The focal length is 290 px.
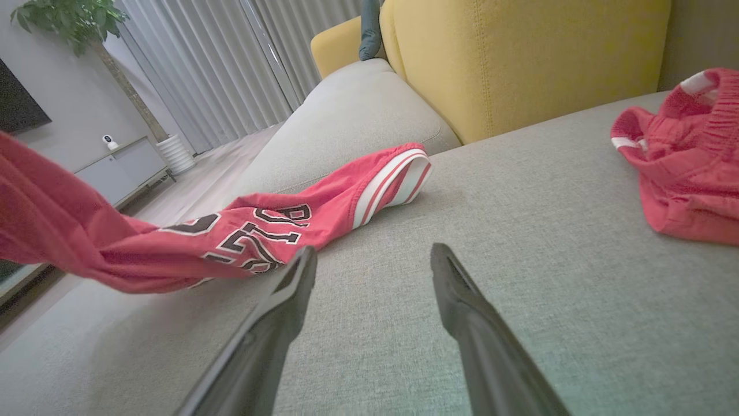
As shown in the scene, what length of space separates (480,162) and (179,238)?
0.300m

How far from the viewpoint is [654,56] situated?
16.29 inches

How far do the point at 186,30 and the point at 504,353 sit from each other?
166.18 inches

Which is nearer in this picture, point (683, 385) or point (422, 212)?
point (683, 385)

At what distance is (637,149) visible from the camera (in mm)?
218

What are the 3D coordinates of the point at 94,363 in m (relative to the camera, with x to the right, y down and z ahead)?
(-0.258, 0.124, 0.256)

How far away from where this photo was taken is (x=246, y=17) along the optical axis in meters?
3.014

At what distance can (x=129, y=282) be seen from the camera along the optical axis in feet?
0.703

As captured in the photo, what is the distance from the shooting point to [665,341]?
0.408 feet

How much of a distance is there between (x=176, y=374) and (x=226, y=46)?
3952 mm

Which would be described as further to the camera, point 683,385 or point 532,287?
point 532,287

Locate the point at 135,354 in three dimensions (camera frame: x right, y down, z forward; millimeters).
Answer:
(-206, 108, 243)

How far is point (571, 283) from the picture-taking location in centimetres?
16.0

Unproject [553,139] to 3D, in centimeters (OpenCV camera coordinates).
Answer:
(20.0, -10.0, 30.6)

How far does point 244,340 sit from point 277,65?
12.856 feet

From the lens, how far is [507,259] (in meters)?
0.188

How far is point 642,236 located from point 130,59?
14.437ft

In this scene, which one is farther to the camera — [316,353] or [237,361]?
[316,353]

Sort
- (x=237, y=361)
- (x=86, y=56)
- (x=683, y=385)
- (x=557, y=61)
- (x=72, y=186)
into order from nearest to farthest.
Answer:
(x=237, y=361)
(x=683, y=385)
(x=72, y=186)
(x=557, y=61)
(x=86, y=56)

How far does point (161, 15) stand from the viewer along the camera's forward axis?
2.906 metres

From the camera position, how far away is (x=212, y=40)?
10.166 ft

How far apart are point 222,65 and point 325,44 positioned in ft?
5.140

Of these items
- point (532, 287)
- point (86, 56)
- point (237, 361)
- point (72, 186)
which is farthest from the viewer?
point (86, 56)
